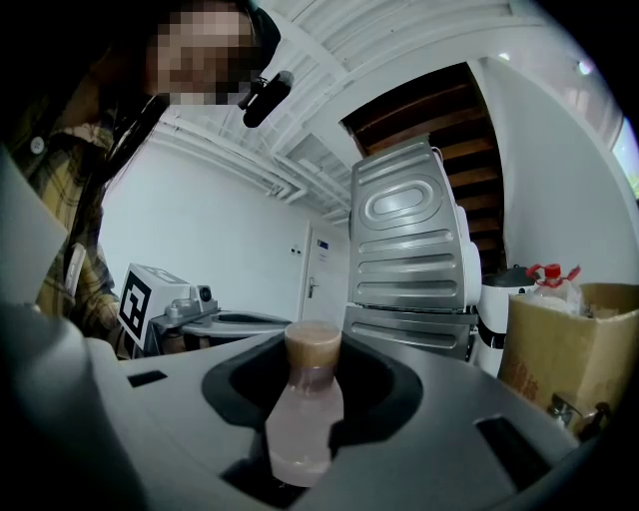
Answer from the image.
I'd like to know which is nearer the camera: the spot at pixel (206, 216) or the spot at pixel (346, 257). spot at pixel (206, 216)
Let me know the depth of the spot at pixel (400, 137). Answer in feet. 3.5
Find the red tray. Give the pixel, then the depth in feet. not in the image
